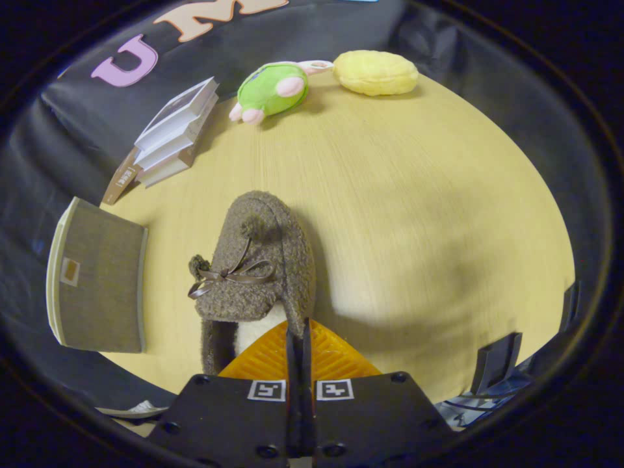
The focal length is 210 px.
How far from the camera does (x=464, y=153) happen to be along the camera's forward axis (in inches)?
9.22

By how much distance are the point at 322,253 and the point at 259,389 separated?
0.18 metres

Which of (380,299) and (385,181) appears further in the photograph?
(385,181)

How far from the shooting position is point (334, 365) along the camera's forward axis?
8.9cm

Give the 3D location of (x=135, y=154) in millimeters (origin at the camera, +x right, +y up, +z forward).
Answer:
(-418, 228, 344)

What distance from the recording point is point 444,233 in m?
0.21

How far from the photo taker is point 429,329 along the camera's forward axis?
171mm

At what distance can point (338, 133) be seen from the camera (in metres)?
0.30

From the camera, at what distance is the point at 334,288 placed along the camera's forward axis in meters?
0.21

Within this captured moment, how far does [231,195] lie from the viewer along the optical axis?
0.994ft

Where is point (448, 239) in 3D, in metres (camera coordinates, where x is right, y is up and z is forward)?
(0.152, -0.005, 0.203)

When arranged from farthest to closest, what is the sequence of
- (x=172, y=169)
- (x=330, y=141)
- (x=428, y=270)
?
1. (x=172, y=169)
2. (x=330, y=141)
3. (x=428, y=270)

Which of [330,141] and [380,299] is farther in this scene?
[330,141]

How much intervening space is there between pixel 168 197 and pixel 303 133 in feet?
0.97

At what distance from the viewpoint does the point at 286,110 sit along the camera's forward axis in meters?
0.36

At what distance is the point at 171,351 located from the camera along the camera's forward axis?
0.22 m

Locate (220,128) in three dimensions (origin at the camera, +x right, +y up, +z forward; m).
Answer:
(-0.205, 0.280, 0.398)

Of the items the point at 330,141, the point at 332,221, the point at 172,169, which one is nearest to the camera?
the point at 332,221

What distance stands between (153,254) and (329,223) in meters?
0.32

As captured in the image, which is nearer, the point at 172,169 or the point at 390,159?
the point at 390,159

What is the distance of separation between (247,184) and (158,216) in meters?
0.21

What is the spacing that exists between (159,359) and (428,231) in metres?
0.45

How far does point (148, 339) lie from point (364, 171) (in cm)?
45.8
